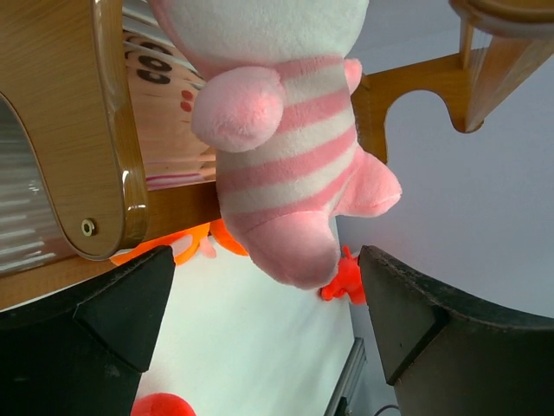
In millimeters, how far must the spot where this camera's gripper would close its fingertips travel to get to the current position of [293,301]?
475

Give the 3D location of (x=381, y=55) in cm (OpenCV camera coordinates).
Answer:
(22.1, -34.2, 73.0)

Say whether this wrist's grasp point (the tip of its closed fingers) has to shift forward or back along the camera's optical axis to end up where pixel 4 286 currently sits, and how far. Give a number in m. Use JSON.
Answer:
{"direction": "forward", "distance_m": 0.050}

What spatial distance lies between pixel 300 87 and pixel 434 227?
755 millimetres

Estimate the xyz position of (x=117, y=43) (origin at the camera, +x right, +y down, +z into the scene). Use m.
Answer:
(-0.052, -0.055, 0.108)

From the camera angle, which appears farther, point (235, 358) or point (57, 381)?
point (235, 358)

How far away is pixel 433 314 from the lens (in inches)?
3.08

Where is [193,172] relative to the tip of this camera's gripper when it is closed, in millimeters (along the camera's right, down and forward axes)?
(-57, -46, 99)

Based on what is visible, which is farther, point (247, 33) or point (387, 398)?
point (387, 398)

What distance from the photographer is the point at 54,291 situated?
0.750 ft

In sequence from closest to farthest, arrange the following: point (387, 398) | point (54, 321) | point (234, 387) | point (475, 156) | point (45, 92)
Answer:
1. point (54, 321)
2. point (45, 92)
3. point (234, 387)
4. point (475, 156)
5. point (387, 398)

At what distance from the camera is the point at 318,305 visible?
2.316 ft

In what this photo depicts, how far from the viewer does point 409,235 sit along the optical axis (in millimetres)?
818

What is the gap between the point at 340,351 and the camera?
0.81 m

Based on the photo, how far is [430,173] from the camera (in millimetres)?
758

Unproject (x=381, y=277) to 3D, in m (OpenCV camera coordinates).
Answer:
(0.035, 0.022, 0.117)

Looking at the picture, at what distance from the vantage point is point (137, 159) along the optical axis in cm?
11.4

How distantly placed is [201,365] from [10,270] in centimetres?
23.4

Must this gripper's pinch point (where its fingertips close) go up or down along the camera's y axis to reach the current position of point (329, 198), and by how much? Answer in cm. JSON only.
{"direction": "up", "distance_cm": 2.3}

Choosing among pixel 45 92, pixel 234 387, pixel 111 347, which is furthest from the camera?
pixel 234 387

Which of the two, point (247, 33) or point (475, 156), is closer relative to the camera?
point (247, 33)

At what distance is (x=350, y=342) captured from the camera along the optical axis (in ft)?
2.90

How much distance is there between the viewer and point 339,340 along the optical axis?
2.670 ft

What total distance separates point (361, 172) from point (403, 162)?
2.167 feet

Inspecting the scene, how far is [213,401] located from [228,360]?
50 mm

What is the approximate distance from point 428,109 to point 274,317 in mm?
540

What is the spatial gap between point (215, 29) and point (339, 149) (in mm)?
67
